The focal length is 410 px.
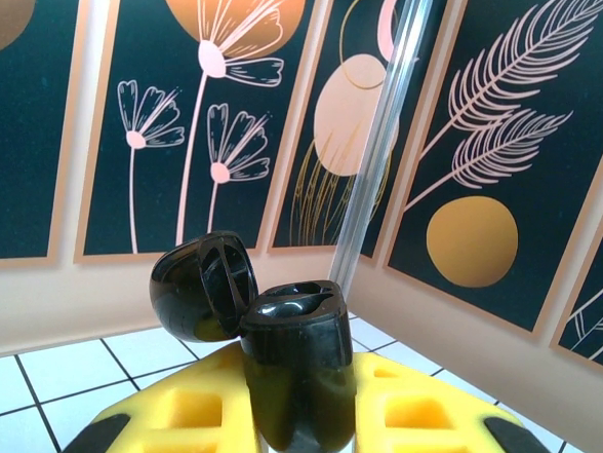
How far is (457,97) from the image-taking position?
2.632ft

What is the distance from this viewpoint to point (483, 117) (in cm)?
77.0

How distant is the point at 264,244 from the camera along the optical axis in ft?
2.571

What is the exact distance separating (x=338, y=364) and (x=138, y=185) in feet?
1.826

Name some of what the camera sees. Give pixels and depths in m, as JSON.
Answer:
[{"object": "glossy black charging case", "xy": [295, 370], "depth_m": 0.067}]

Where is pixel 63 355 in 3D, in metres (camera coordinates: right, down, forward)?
(-0.301, 0.163, 0.509)

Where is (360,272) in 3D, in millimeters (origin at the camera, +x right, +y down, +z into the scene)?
(139, 109, 958)

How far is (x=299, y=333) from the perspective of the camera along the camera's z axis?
6.8 centimetres

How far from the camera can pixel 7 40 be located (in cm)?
41.7

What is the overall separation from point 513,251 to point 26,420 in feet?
2.474

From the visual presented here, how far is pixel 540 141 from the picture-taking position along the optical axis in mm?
705

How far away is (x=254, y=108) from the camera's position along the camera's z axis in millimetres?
664

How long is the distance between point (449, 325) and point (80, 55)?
2.501 feet

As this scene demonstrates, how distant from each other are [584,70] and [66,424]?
2.883ft

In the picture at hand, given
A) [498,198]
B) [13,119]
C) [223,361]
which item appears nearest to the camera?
[223,361]

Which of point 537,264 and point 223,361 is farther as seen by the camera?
point 537,264

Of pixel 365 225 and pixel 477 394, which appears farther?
pixel 365 225

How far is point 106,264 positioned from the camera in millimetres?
570
